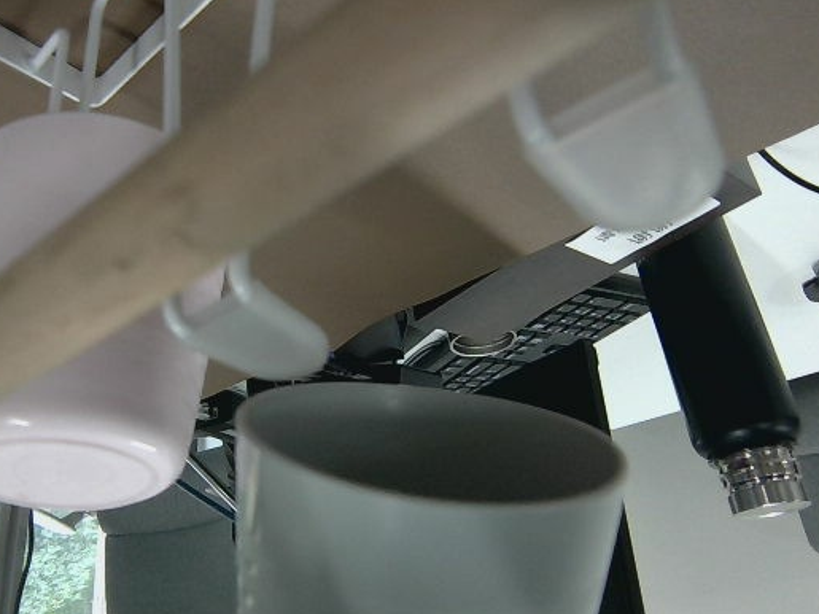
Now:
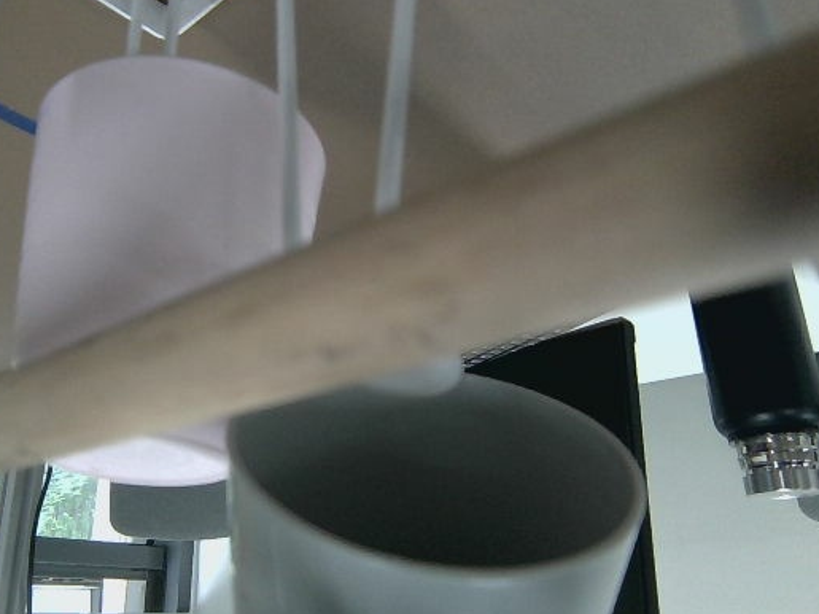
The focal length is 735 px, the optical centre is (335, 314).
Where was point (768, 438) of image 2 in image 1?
[746, 453]
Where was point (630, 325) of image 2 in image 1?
[591, 348]
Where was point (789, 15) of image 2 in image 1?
[684, 23]
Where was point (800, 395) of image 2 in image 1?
[773, 408]
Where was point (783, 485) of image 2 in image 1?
[767, 500]
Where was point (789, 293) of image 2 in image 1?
[748, 304]
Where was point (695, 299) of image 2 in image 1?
[659, 324]
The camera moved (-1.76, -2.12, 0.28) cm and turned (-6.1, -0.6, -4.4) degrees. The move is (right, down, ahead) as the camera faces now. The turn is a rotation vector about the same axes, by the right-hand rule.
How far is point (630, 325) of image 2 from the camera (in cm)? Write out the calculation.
In image 1: (591, 348)
Lens distortion: small
With the camera's turn undone = (591, 348) rotated by (6.1, 0.6, 4.4) degrees = (599, 290)
Parallax in y = 290 - 325 = -35 px
Pixels from centre = 290 - 314 = -24 px
Depth = (focal length * move down - pixels from centre * move ahead) / parallax = (735 * (-2.12) - (-24) * 0.28) / (-35) = (-1558.2 - (-6.72)) / (-35) = -1551.48 / (-35) = 44.3 cm
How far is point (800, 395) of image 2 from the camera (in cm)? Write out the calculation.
In image 1: (773, 408)
Lens distortion: small
With the camera's turn undone = (773, 408) rotated by (6.1, 0.6, 4.4) degrees = (773, 363)
Parallax in y = 363 - 395 = -32 px
Pixels from centre = 363 - 314 = 49 px
Depth = (focal length * move down - pixels from centre * move ahead) / parallax = (735 * (-2.12) - 49 * 0.28) / (-32) = (-1558.2 - 13.72) / (-32) = -1571.92 / (-32) = 49.1 cm
